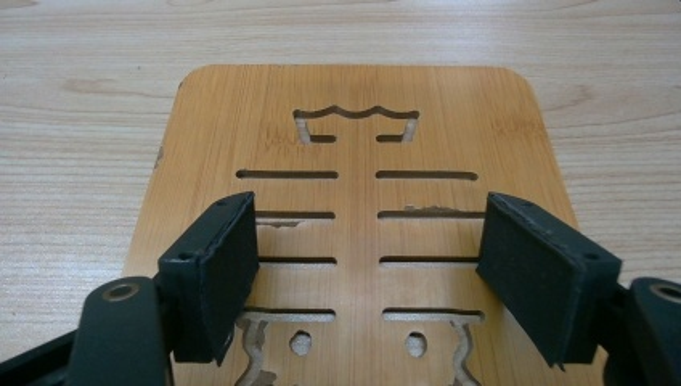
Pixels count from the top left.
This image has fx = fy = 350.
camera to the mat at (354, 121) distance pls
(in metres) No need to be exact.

0.13 metres

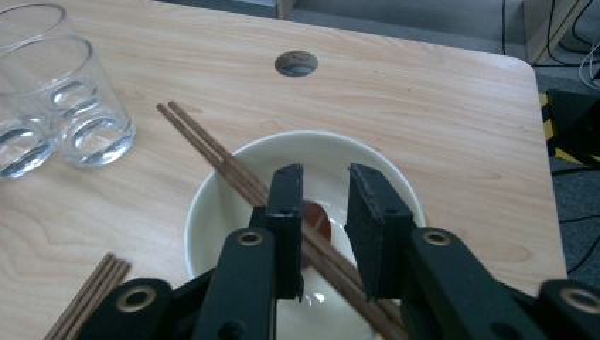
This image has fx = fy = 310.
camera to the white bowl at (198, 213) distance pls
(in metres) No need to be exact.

0.16 metres

